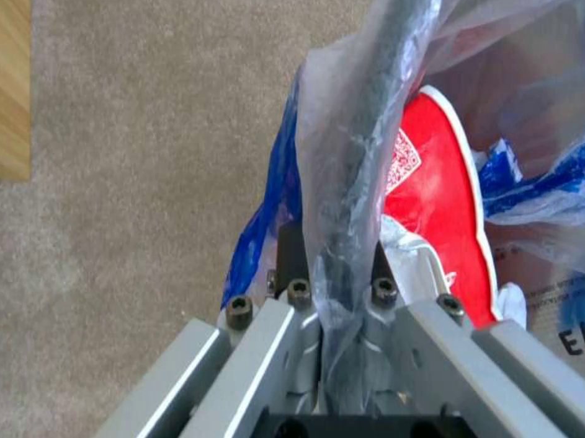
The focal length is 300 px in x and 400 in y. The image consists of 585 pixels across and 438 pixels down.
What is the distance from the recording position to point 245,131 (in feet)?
1.60

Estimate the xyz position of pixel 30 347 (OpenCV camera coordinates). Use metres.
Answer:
(-0.340, 0.125, 0.391)

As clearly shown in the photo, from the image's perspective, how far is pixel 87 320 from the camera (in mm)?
407

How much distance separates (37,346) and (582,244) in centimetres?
58.3

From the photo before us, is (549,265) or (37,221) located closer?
(549,265)

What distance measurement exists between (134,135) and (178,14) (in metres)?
0.17

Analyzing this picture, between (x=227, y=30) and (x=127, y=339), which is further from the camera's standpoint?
(x=227, y=30)

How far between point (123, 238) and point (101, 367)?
13.1 cm

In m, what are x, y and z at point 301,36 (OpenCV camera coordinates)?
(0.016, -0.243, 0.534)

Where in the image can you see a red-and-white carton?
(438, 199)

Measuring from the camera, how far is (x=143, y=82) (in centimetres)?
47.4

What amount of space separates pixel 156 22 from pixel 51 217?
276 mm

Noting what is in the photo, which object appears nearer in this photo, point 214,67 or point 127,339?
point 127,339

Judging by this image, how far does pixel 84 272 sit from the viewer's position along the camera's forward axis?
16.37 inches

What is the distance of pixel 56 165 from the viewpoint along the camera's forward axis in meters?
0.43

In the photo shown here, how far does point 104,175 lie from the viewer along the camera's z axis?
1.448 feet

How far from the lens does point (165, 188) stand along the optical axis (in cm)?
45.3

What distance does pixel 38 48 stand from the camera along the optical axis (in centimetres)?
45.9
